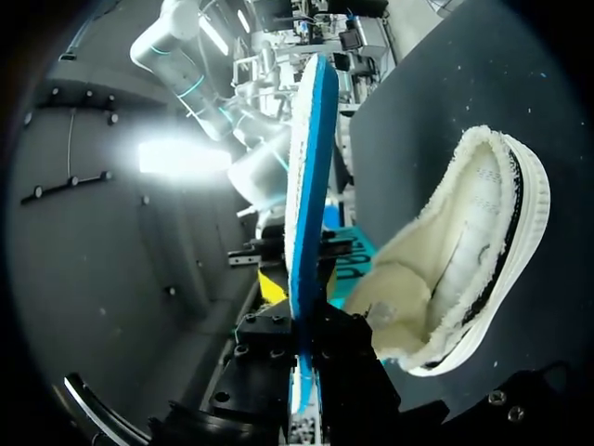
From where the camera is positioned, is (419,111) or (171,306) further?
(171,306)

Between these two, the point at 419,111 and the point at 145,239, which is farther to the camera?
the point at 145,239

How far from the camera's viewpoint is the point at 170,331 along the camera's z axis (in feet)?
7.188

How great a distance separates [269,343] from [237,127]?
0.533 m

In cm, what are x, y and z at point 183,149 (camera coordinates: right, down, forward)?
(-146.6, -98.1, 195.5)

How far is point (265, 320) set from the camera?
81mm

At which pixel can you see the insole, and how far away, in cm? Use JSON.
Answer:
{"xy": [306, 185], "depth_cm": 6.9}

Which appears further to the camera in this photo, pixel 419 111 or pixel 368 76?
pixel 368 76

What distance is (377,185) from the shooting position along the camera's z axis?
426 mm

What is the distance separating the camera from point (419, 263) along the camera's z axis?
145 mm

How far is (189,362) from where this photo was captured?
2058 mm

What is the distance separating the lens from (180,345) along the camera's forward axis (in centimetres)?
222.9

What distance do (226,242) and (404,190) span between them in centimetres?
463.5

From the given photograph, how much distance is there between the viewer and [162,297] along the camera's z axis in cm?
221.9

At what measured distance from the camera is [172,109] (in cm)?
215.5

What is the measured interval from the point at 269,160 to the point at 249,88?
4.099 feet

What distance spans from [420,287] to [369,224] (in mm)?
392

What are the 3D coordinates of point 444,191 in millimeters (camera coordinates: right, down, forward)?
(103, -27, 114)
